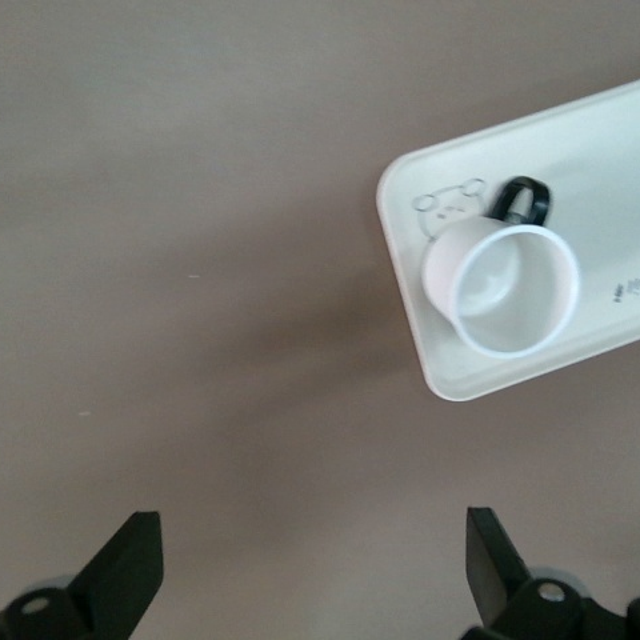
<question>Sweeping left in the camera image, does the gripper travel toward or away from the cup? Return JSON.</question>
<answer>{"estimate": "away from"}</answer>
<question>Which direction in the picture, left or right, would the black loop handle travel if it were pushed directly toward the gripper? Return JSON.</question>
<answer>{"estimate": "left"}</answer>
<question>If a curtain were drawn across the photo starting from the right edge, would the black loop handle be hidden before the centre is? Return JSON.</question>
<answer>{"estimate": "yes"}</answer>
